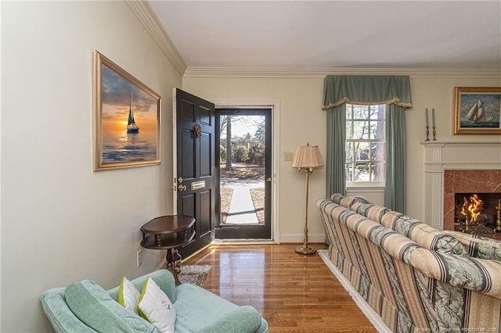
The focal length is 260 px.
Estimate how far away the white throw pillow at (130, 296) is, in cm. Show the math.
Opposite edges: (123, 277), (138, 314)
True size ≈ 19.4 cm
Size in pixels = √((138 − 123)² + (314 − 277)²) = 40 px
Depth = focal length × true size / size in pixels = 260 × 19.4 / 40 = 126.1 cm
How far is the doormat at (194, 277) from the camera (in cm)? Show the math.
Opposite edges: (178, 275), (208, 275)
True size ≈ 33.1 cm
Size in pixels = 208 − 178 = 30 px
Depth = focal length × true size / size in pixels = 260 × 33.1 / 30 = 286.9 cm
